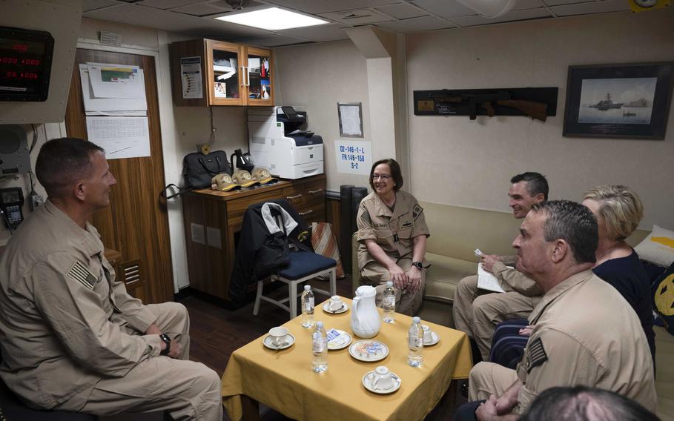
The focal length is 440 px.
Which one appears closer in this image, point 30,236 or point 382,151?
point 30,236

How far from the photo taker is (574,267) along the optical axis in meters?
1.39

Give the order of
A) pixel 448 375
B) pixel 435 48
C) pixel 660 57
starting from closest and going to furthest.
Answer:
1. pixel 448 375
2. pixel 660 57
3. pixel 435 48

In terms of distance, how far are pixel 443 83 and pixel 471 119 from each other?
395 mm

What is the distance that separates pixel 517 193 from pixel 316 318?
4.75ft

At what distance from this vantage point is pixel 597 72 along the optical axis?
3.05 metres

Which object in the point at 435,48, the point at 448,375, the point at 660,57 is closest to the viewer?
the point at 448,375

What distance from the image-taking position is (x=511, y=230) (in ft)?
10.8

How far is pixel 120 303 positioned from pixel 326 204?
2.55 metres

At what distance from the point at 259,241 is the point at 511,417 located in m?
2.18

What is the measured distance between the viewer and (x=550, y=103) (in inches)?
128

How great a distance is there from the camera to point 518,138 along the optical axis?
11.3 ft

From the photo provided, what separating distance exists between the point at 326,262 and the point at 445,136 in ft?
4.89

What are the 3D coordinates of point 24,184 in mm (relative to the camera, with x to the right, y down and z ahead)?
(-2031, -166, 2873)

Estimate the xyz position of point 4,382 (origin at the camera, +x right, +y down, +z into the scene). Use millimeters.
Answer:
(-1320, 684, 1752)

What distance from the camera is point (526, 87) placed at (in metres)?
3.35

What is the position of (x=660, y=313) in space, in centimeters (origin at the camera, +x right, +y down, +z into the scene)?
(180, 57, 247)

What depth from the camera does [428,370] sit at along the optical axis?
1.82 meters

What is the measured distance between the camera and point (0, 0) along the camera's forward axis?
2.08 m

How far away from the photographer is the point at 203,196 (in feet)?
11.9

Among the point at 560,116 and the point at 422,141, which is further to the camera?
the point at 422,141

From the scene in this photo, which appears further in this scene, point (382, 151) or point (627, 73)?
point (382, 151)

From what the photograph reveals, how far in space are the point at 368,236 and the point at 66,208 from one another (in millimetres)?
1879
